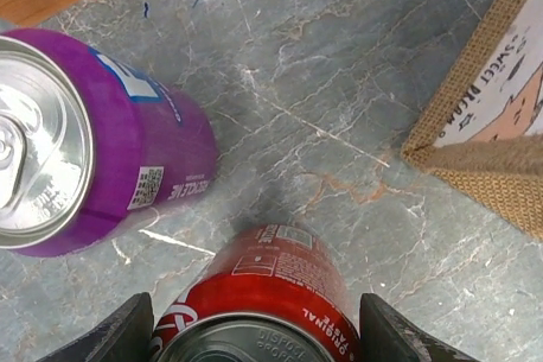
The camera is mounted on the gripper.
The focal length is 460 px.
- How far past the fingertips, in the pointing direction, is the purple can @ (56, 138), in millimetres? Return JSON.
- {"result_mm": 16}
- Left or right of the gripper: the purple can @ (56, 138)? Return JSON.
- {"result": "left"}
